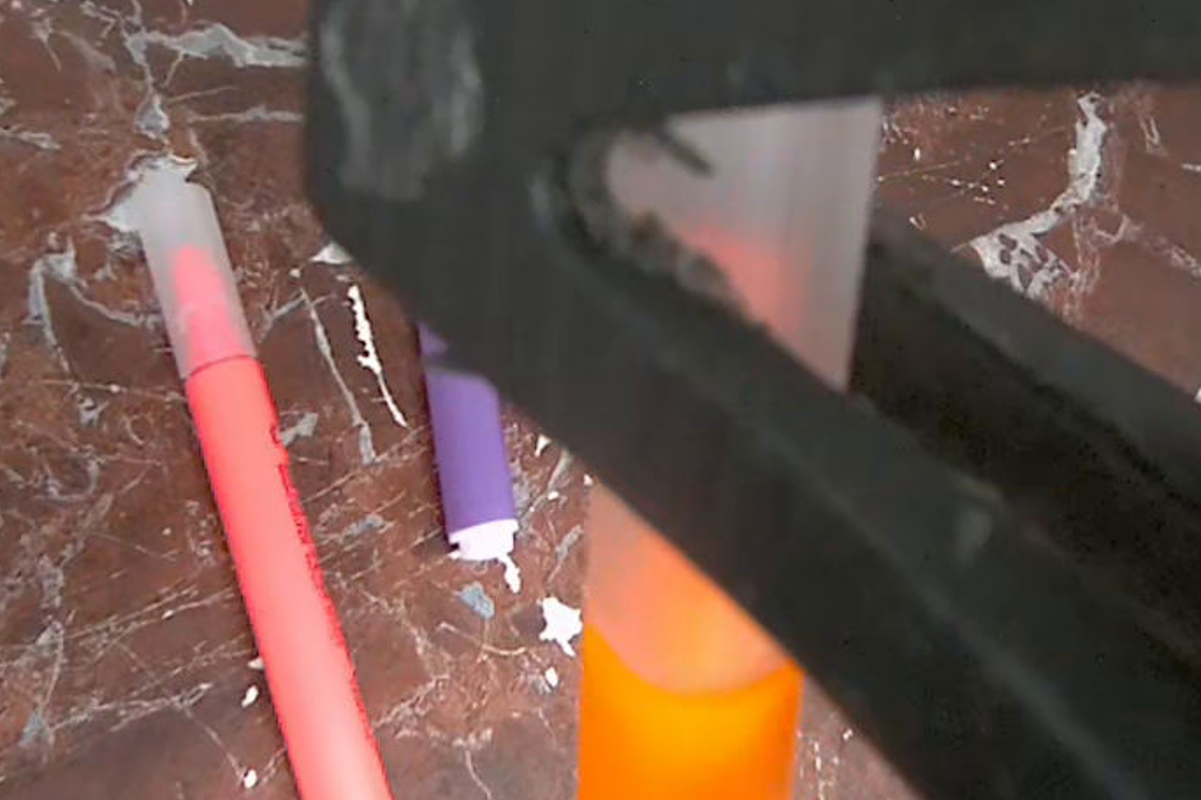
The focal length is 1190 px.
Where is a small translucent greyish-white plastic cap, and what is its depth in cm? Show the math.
Position in the image: (160, 208)
Opposite edges: (143, 172), (228, 357)
Apparent size = √((228 - 143)² + (357 - 172)²) = 204 px
Real size ≈ 4.4 cm
Depth = focal length × real size / apparent size = 1190 × 4.4 / 204 = 25.7 cm
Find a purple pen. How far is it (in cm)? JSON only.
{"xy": [477, 494], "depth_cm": 25.8}
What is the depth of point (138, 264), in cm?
25.0
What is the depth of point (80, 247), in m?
0.25
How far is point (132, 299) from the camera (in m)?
0.25
